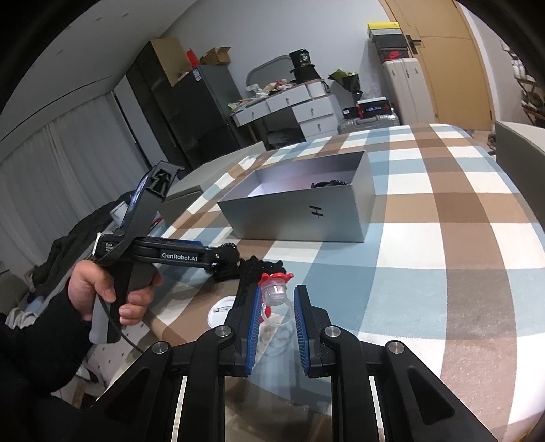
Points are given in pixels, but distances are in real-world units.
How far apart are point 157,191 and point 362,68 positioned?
2.164m

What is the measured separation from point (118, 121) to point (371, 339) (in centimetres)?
392.4

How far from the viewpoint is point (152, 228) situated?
3.106ft

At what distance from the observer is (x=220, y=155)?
2166 millimetres

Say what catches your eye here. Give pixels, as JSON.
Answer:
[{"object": "white round badge", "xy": [221, 309]}]

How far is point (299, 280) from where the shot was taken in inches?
7.55

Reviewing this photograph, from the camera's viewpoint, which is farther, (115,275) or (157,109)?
(157,109)

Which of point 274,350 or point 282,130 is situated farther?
point 282,130

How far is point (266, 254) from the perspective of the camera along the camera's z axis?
0.246m

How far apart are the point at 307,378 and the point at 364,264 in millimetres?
108

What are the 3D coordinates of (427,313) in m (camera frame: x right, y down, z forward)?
(0.104, 0.054, 0.112)

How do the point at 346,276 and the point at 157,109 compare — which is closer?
the point at 346,276

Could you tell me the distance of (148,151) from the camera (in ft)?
8.458

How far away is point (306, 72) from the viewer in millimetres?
1346

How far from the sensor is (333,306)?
0.509 ft

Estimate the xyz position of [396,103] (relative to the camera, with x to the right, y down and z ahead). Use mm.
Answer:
(919, -1038, 1199)

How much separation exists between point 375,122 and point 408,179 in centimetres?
125.5

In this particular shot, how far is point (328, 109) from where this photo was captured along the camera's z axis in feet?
4.786
